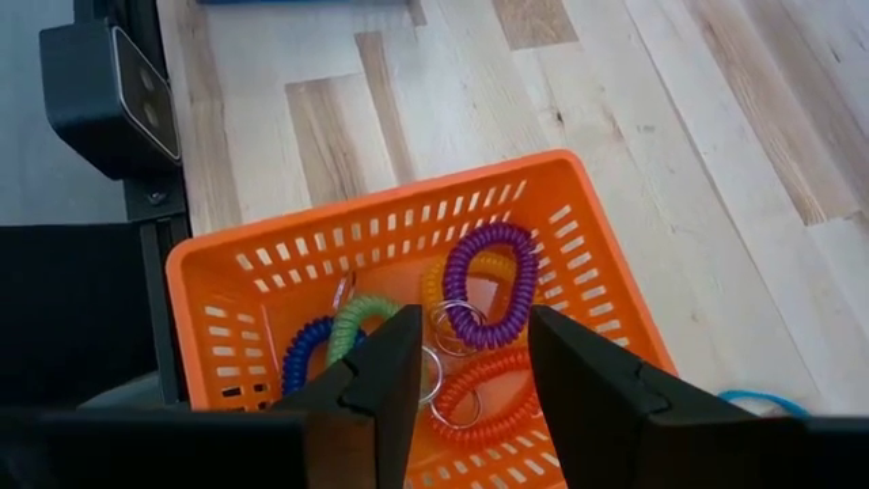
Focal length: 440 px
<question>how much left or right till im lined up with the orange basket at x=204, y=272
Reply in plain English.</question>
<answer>Maybe 89 mm to the left.</answer>
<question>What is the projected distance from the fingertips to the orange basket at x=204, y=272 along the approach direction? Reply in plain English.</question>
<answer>40 mm along the approach axis.</answer>
